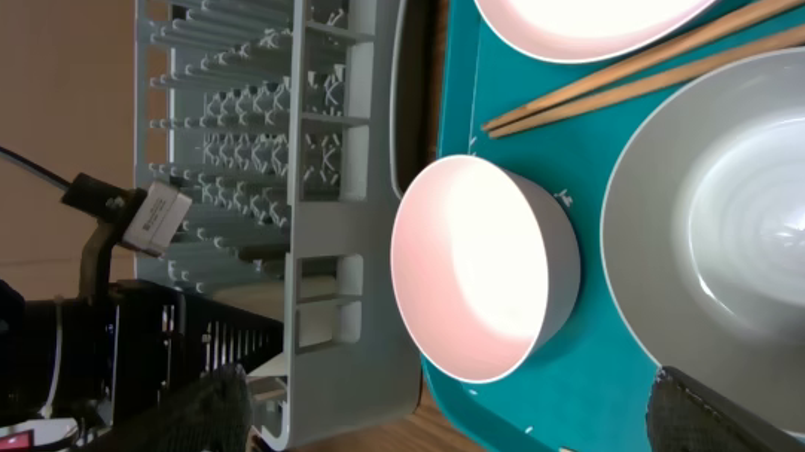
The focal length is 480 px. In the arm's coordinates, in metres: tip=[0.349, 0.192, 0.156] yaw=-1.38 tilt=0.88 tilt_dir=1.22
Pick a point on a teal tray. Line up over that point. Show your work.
Teal tray: at (575, 394)
Where the gripper would land: (710, 295)
Error right in the image: about -0.071 m
Error up in the image: about -0.065 m
Image right, in the arm's axes = (cos(yaw), sin(yaw)) = (cos(-1.38), sin(-1.38)) = (0.190, -0.982)
Image up, in the arm's axes = (-sin(yaw), cos(yaw)) = (0.982, 0.190)
Move = error right * image right + error up * image up = -0.071 * (0.190, -0.982) + (-0.065) * (0.982, 0.190) = (-0.077, 0.057) m
New position = tip + move = (0.349, 0.192) + (-0.077, 0.057) = (0.272, 0.249) m
Distance to move = sqrt((-0.077)^2 + 0.057^2) = 0.096 m
Lined up before the move (within 0.02 m)? 0.096 >= 0.02, so no
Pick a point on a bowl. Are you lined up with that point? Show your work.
Bowl: at (485, 253)
Where the gripper would land: (710, 295)
Error right in the image: about -0.132 m
Error up in the image: about 0.008 m
Image right, in the arm's axes = (cos(yaw), sin(yaw)) = (cos(-1.38), sin(-1.38)) = (0.190, -0.982)
Image up, in the arm's axes = (-sin(yaw), cos(yaw)) = (0.982, 0.190)
Move = error right * image right + error up * image up = -0.132 * (0.190, -0.982) + 0.008 * (0.982, 0.190) = (-0.017, 0.131) m
New position = tip + move = (0.349, 0.192) + (-0.017, 0.131) = (0.332, 0.323) m
Distance to move = sqrt((-0.017)^2 + 0.131^2) = 0.132 m
Lined up (within 0.02 m)? 0.132 >= 0.02, so no
